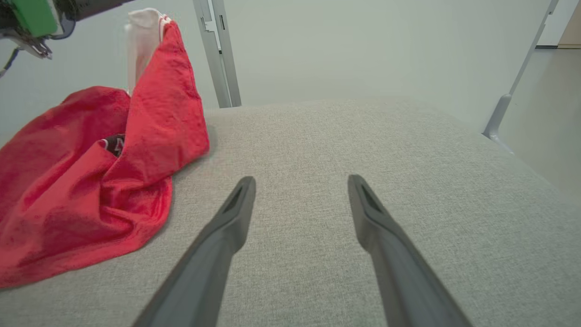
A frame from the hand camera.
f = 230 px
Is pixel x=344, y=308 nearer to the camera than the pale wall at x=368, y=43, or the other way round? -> It's pixel x=344, y=308.
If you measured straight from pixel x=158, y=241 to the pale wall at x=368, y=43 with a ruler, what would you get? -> Roughly 68.8 cm in a straight line.
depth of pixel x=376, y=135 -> About 33.1 cm from the camera.
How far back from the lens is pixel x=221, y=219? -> Close to 8.3 cm.
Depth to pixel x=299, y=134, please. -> About 33.3 cm.
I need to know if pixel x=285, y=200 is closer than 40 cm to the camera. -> yes
